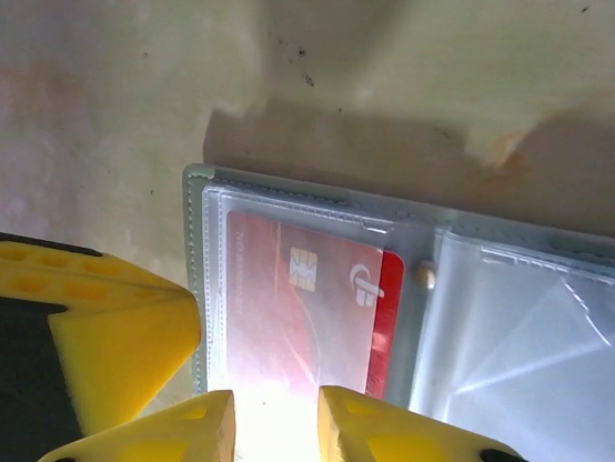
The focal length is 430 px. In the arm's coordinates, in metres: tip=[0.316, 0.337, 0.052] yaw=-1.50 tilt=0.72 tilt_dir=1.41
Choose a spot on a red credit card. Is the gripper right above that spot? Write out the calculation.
Red credit card: pixel (313, 297)
Where the gripper would land: (352, 348)
Offset right in the image ≈ -0.013 m
Offset up in the image ≈ 0.011 m
Image right, in the arm's axes = (cos(yaw), sin(yaw)) = (cos(-1.50), sin(-1.50)) = (0.071, -0.997)
Image up, in the arm's axes = (-sin(yaw), cos(yaw)) = (0.997, 0.071)
Move = offset right · image right + offset up · image up = -0.013 · (0.071, -0.997) + 0.011 · (0.997, 0.071) = (0.010, 0.014) m
Goal = tip + move = (0.316, 0.337) + (0.010, 0.014) = (0.326, 0.351) m
Length of the move = √(0.010² + 0.014²) = 0.017 m
Lined up (within 0.02 m)? 0.017 < 0.02, so yes
